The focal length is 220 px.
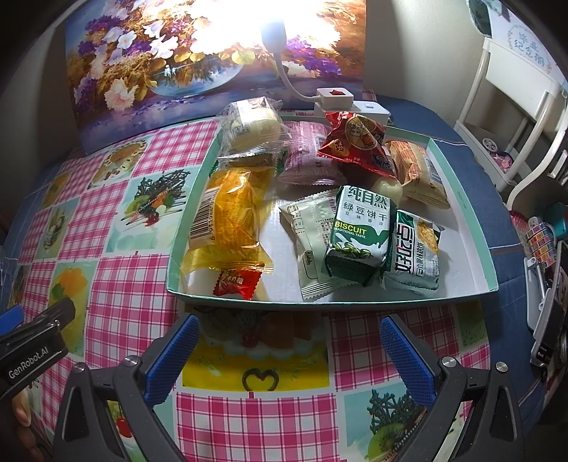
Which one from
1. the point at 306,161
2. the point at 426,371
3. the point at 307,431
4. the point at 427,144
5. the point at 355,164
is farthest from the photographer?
the point at 427,144

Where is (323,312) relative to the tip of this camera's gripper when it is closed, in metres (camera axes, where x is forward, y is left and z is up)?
(0.033, -0.026, -0.012)

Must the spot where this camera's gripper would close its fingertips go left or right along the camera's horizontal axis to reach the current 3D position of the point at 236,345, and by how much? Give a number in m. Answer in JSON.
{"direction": "left", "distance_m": 0.040}

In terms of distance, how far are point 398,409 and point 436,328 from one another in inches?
3.06

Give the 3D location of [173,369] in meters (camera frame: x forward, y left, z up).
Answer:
(0.068, 0.045, -0.047)

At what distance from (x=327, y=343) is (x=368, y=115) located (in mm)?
309

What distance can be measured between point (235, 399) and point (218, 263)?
104 millimetres

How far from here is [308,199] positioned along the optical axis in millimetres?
189

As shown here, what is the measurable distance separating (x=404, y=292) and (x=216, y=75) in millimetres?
392

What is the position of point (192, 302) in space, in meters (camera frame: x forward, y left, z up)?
(0.147, 0.070, -0.039)

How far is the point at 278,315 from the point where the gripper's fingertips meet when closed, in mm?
36

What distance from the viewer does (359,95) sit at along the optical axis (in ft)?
0.944

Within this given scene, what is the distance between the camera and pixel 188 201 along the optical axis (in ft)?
0.581

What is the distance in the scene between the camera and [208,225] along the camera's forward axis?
0.477ft

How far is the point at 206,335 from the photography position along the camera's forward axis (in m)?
0.154

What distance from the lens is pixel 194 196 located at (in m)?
0.186

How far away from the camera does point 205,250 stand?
14.9 centimetres

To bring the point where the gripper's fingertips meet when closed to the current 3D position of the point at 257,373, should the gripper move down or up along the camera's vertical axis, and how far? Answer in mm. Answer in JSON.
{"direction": "down", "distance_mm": 54}

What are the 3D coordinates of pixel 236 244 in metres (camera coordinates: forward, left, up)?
(0.149, 0.035, 0.004)

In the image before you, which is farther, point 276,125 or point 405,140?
point 405,140

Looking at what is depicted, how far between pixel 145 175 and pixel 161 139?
0.093 m

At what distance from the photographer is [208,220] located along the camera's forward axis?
146mm

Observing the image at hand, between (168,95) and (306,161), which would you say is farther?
(168,95)

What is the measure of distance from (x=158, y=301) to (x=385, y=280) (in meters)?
0.189

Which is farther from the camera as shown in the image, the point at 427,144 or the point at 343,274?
the point at 427,144

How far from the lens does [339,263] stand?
139mm

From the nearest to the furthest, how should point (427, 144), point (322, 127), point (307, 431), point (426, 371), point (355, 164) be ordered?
point (426, 371) → point (307, 431) → point (355, 164) → point (322, 127) → point (427, 144)
